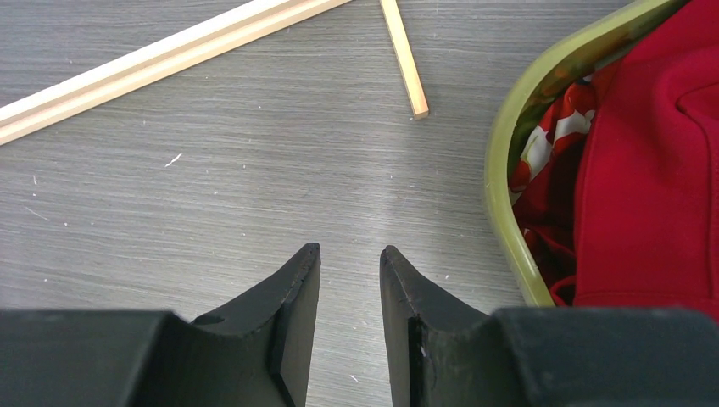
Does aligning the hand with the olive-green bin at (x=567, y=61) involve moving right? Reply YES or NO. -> YES.
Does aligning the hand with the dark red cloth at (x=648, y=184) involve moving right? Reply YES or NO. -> YES.
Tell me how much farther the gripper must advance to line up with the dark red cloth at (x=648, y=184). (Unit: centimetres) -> 2.2 centimetres.
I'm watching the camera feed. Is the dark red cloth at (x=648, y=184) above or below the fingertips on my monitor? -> Above.
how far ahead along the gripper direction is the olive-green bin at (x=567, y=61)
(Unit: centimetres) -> 8.9 centimetres.
